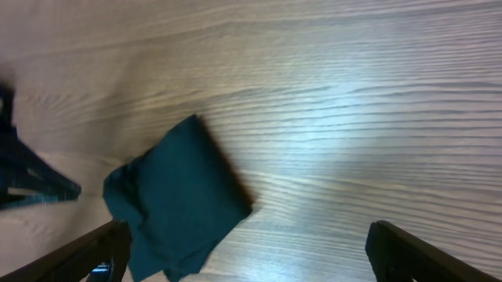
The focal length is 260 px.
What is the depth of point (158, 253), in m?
0.407
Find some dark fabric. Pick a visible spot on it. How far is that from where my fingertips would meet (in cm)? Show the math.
Where the fingertips would meet: at (248, 233), depth ≈ 9.5 cm
Dark fabric: at (173, 192), depth ≈ 38.7 cm
Ahead = object depth - fingertip depth = 38.7 - 9.5 = 29.2 cm
Right of the fingertips ≈ -11.4 cm
Down from the fingertips ≈ 4.5 cm
Distance = √(ahead² + right² + down²) = √(29.2² + (-11.4)² + 4.5²) = 31.7 cm
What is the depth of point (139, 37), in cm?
44.4
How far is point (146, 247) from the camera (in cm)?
41.4
